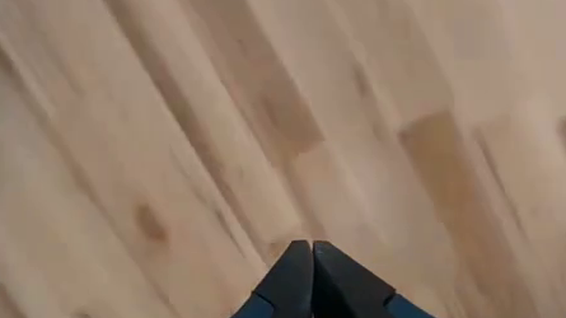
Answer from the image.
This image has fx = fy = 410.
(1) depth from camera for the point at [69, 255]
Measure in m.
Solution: approximately 0.336 metres
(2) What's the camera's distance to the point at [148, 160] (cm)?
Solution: approximately 31.1 centimetres
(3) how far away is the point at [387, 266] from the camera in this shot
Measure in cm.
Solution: approximately 30.4 centimetres
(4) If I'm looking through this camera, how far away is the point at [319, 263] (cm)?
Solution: approximately 8.7 centimetres
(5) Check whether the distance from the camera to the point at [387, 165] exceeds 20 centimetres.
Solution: yes
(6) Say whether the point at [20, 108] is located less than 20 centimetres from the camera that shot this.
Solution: no
